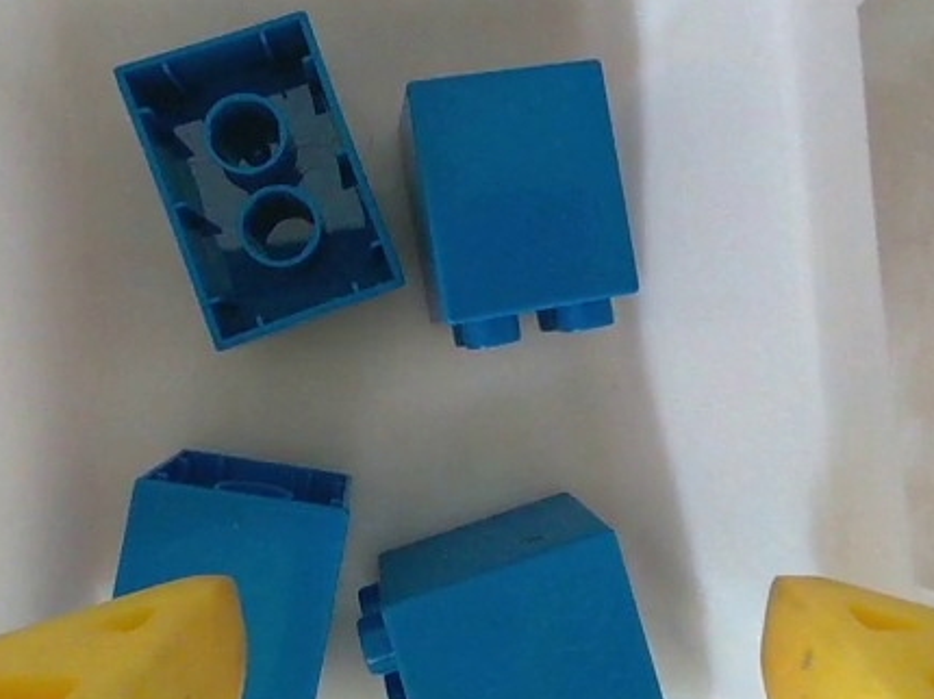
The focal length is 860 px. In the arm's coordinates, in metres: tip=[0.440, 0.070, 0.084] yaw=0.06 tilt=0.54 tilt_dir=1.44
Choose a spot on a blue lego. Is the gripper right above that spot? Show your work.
Blue lego: pixel (502, 634)
Where the gripper would land: (467, 526)
Error right in the image ≈ 0.005 m
Error up in the image ≈ -0.013 m
Image right, in the arm's axes = (cos(yaw), sin(yaw)) = (cos(0.06), sin(0.06)) = (0.998, 0.060)
Image up, in the arm's axes = (-sin(yaw), cos(yaw)) = (-0.060, 0.998)
Move = error right × image right + error up × image up = 0.005 × (0.998, 0.060) + (-0.013) × (-0.060, 0.998) = (0.006, -0.013) m
New position = tip + move = (0.440, 0.070) + (0.006, -0.013) = (0.446, 0.057) m
Distance to move = √(0.006² + (-0.013)²) = 0.014 m
Lined up (within 0.02 m)? 0.014 < 0.02, so yes
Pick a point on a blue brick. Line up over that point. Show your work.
Blue brick: pixel (511, 148)
Where the gripper would land: (467, 526)
Error right in the image ≈ 0.006 m
Error up in the image ≈ 0.062 m
Image right, in the arm's axes = (cos(yaw), sin(yaw)) = (cos(0.06), sin(0.06)) = (0.998, 0.060)
Image up, in the arm's axes = (-sin(yaw), cos(yaw)) = (-0.060, 0.998)
Move = error right × image right + error up × image up = 0.006 × (0.998, 0.060) + 0.062 × (-0.060, 0.998) = (0.002, 0.062) m
New position = tip + move = (0.440, 0.070) + (0.002, 0.062) = (0.442, 0.132) m
Distance to move = √(0.002² + 0.062²) = 0.062 m
Lined up before moving (within 0.02 m)? 0.062 ≥ 0.02, so no
